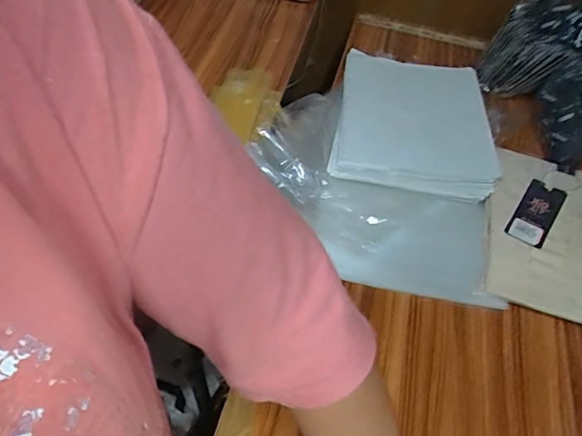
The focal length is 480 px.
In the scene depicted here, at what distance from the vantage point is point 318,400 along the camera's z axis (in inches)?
10.99

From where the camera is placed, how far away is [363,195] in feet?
2.034

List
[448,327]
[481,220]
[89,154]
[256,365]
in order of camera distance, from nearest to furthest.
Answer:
[89,154] < [256,365] < [448,327] < [481,220]

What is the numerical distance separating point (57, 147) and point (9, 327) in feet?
0.186

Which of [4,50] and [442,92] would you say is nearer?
[4,50]

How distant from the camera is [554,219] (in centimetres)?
59.7

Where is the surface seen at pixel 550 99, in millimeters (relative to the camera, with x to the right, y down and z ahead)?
(372, -169, 682)

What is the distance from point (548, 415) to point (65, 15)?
1.978ft

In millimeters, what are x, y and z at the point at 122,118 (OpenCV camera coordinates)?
(-57, -34, 161)

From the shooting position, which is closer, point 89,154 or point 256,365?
point 89,154

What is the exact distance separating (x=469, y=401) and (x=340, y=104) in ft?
1.400

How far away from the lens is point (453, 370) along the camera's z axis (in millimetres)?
543

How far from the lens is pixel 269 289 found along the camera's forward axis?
23.7 cm

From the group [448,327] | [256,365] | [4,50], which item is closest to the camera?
[4,50]

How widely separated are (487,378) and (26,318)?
52.5 cm

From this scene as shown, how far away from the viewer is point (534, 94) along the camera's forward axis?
0.756 metres

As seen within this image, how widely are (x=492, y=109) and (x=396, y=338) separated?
0.431 metres

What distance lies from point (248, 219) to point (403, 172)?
0.458 meters

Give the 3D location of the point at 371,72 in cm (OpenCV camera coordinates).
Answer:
(12.9, -23.4, 76.8)

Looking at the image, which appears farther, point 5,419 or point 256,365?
point 256,365

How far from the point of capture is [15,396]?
14.6 centimetres

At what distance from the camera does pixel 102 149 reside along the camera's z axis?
0.159 metres

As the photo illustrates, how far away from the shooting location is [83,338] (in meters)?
0.158
